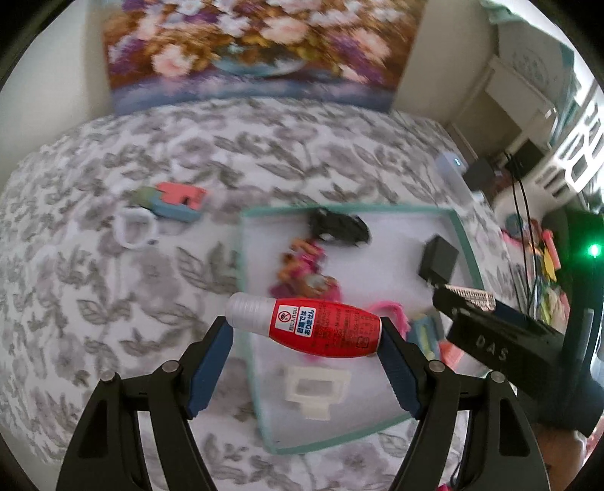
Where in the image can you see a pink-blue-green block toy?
[172, 200]

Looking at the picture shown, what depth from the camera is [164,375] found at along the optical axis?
2.47 inches

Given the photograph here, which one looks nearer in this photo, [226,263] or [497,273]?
[226,263]

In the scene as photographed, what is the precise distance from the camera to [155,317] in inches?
7.65

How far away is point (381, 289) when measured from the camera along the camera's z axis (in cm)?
24.1

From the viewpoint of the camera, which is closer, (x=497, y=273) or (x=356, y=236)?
(x=356, y=236)

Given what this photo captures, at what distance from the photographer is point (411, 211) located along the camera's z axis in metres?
0.27

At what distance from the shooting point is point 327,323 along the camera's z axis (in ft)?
0.32

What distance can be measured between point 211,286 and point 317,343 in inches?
6.10

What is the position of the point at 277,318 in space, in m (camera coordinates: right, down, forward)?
(-0.010, 0.026, 0.099)

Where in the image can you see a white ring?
(134, 229)

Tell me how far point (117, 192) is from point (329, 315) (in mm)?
323

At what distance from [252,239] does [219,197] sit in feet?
0.23

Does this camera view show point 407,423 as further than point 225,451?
Yes

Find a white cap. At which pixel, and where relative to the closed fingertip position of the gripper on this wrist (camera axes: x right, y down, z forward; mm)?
[250, 313], offset (-22, -11, -30)

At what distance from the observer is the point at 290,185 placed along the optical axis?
10.98 inches

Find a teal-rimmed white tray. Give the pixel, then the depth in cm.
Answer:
(242, 264), 20.9 cm

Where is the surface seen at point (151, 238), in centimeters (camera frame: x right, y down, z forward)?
(-15.9, -2.2, 20.9)

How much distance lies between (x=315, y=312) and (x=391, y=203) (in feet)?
0.82

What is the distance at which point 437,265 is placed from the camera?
0.24 metres

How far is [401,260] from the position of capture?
0.26m
